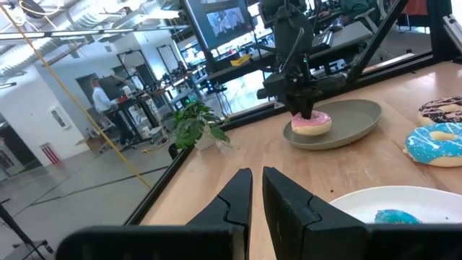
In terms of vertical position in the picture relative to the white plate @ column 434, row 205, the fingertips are further up.
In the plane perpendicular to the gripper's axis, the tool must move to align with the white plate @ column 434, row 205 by 20 centimeters right and 10 centimeters down.
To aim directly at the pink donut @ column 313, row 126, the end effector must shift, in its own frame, down.
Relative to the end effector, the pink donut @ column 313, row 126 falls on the right.
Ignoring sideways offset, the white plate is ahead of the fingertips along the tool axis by 11 centimeters.
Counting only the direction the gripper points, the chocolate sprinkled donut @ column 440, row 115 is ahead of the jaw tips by 24 centimeters.
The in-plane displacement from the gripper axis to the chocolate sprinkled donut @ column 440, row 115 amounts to 30 centimeters right and 4 centimeters down.
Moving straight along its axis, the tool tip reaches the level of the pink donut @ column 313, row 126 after 35 centimeters.
